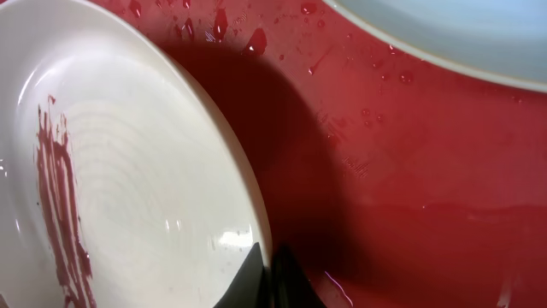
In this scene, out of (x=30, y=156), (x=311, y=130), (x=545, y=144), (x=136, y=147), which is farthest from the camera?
(x=30, y=156)

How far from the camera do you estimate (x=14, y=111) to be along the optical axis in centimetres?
14.4

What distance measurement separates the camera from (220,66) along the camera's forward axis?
0.339 feet

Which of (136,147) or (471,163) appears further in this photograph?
(136,147)

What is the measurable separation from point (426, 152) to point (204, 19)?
89 millimetres

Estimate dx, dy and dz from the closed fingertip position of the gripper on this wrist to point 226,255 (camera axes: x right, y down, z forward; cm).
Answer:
(-1.6, 0.2, 0.5)

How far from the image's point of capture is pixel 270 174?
0.325 feet

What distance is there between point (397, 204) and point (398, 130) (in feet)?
0.07

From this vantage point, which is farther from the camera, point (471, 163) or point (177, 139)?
point (177, 139)

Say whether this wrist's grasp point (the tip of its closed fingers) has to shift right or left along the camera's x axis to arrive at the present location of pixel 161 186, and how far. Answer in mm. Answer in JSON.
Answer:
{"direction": "left", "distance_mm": 43}

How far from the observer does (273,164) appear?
0.321ft

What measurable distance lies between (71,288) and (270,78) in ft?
0.52

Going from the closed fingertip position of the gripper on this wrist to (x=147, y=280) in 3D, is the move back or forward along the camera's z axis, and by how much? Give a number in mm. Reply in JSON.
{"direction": "forward", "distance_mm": 26}

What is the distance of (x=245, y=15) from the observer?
0.10m

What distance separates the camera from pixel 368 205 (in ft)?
0.28

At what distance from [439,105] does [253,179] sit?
0.06m

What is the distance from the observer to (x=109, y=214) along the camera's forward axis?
0.13 meters

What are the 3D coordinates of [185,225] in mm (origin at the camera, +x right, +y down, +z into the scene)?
(-33, 28, 106)

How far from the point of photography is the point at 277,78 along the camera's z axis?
0.09 meters

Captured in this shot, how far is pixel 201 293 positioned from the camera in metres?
0.11

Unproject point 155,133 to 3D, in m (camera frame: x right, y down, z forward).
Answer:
(-0.044, -0.008, 0.106)

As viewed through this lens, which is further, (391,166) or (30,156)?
(30,156)

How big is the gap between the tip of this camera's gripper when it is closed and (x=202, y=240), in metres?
0.03

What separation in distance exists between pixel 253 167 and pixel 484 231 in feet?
0.23

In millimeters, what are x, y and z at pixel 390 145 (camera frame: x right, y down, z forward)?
(34, -2, 80)

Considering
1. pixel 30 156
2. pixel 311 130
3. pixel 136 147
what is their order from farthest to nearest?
pixel 30 156
pixel 136 147
pixel 311 130
